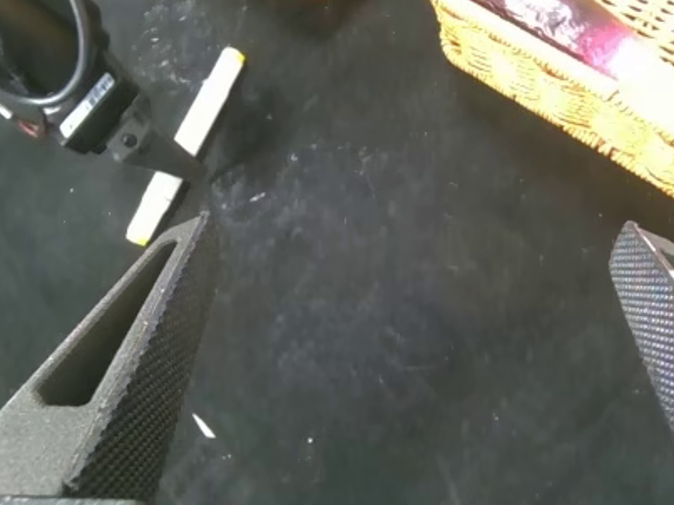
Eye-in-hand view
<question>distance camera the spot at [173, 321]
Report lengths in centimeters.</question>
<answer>about 10.6 centimetres</answer>
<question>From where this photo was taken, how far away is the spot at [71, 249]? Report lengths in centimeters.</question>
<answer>about 42.8 centimetres</answer>
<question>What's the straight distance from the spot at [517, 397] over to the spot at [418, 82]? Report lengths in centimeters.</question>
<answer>about 19.6 centimetres</answer>
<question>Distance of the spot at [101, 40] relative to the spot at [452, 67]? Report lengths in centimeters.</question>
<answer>about 19.8 centimetres</answer>
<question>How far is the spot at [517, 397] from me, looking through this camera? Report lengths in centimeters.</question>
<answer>about 26.9 centimetres</answer>
